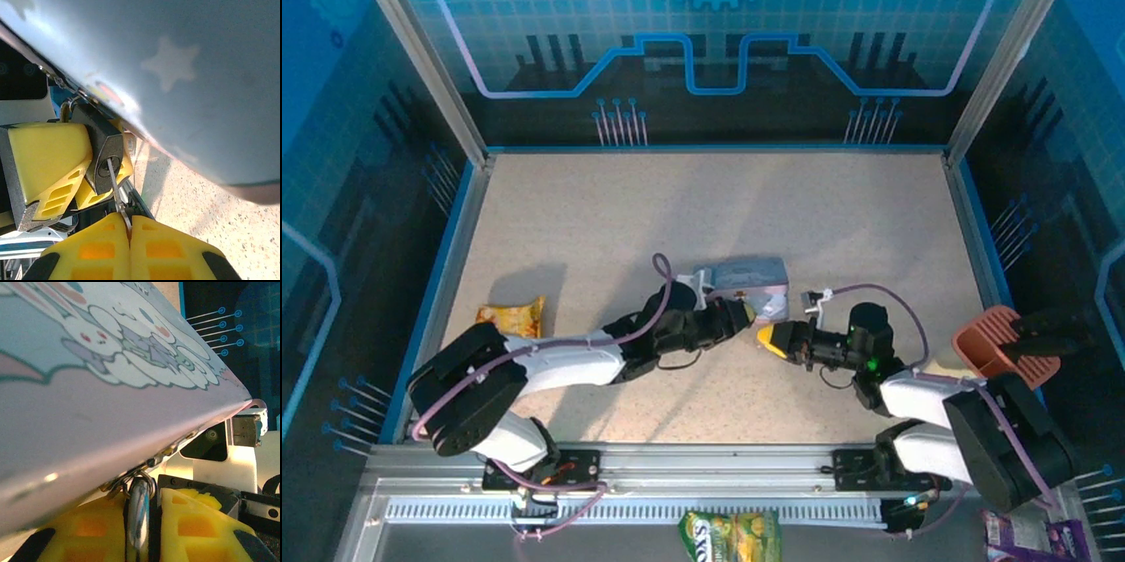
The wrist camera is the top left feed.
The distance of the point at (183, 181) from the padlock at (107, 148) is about 23.9 centimetres.
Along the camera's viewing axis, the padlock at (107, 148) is 9.1 centimetres out.
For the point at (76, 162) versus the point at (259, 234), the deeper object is the point at (259, 234).
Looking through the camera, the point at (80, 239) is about 6.9 centimetres away.
